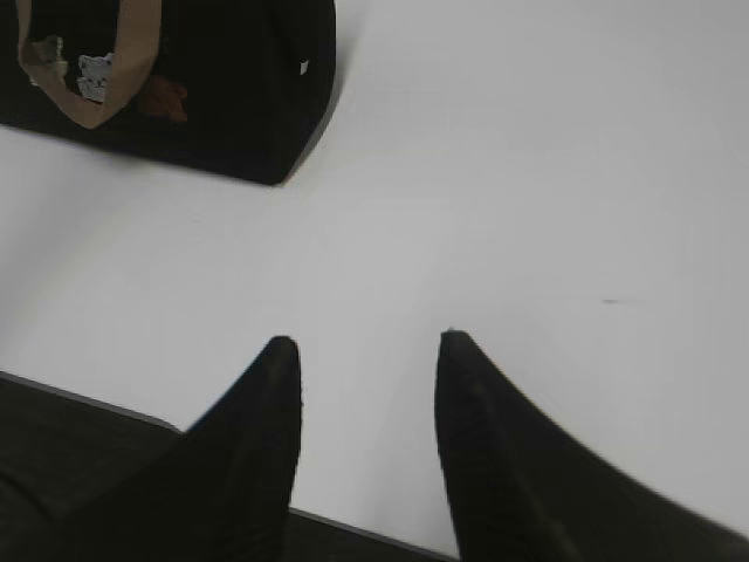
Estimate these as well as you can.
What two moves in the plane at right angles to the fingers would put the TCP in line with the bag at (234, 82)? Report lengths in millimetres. left: 85, then up: 22
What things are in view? Black bag with tan strap, white tabletop, two dark gripper fingers
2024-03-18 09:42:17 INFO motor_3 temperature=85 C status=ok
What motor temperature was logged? The logged motor temperature was 85 C.
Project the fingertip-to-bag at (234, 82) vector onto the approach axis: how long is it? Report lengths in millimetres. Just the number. 298
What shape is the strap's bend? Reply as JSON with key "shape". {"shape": "U-shaped"}
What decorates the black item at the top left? It has small bear designs on it.
